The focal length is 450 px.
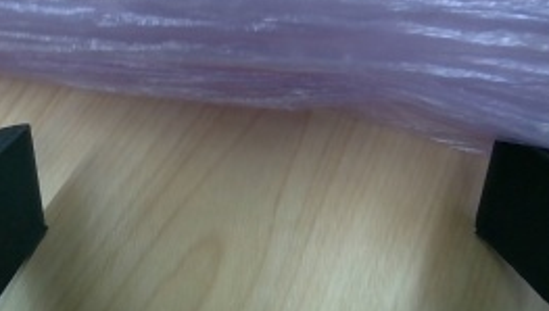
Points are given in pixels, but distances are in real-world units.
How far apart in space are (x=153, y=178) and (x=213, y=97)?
23 millimetres

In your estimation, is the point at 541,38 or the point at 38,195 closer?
the point at 38,195

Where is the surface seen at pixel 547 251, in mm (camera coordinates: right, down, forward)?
(44, 15, 79)

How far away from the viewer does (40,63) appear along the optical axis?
9.2 cm

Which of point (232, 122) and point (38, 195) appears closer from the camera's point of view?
point (38, 195)

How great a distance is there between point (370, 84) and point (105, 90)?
0.056 meters

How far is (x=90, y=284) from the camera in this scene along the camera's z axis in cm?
8.9

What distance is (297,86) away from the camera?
95 millimetres

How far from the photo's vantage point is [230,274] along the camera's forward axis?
94 millimetres

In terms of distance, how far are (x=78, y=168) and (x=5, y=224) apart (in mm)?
30

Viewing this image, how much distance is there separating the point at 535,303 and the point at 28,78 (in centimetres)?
11.6

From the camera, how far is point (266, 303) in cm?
9.2

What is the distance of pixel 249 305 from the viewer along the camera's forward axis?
0.301 ft

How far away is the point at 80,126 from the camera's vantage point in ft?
0.331

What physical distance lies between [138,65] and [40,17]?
25 millimetres

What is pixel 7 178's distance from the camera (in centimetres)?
6.9

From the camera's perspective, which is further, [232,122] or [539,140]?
[232,122]

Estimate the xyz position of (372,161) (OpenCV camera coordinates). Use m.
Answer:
(0.022, 0.001, 0.106)

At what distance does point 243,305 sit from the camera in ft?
0.301

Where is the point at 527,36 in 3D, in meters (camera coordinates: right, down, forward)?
(0.053, -0.025, 0.101)

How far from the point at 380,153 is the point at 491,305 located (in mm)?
37
